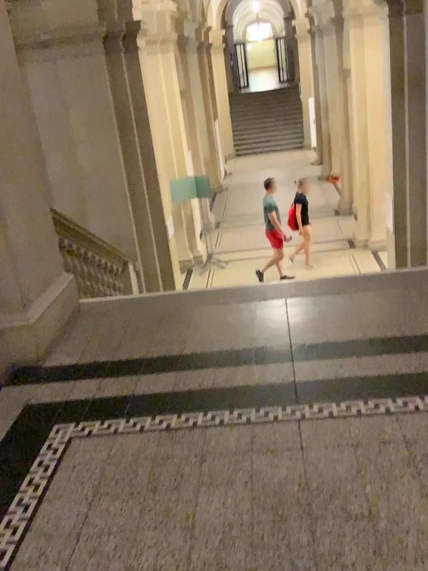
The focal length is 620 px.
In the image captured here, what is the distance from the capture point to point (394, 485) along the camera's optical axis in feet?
7.25

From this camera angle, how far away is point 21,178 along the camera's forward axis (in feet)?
11.5

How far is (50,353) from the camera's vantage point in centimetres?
367

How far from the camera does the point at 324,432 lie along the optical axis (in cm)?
255

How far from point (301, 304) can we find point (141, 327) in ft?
3.31

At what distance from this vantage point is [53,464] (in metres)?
2.60

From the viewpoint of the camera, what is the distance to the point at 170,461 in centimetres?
252

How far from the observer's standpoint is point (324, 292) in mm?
3996

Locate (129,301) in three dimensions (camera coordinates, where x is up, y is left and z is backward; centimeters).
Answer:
(-11, 58, -431)

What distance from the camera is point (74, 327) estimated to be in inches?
156

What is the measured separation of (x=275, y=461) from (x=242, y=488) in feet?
0.61

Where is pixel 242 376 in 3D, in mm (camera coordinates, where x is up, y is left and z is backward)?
(-464, -148, -3156)

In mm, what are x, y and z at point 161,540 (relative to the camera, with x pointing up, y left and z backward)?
(-855, 176, -2096)

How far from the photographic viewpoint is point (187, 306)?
4.06m

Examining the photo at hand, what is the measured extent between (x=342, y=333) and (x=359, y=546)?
5.25 feet
